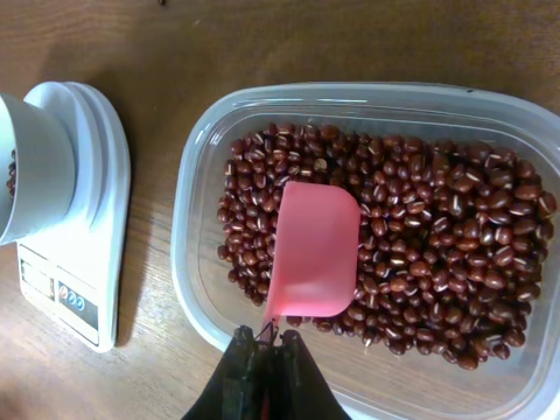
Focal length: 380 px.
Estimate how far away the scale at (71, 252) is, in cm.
34.1
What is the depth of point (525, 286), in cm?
13.1
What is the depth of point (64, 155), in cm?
28.1
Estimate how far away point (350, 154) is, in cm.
16.7
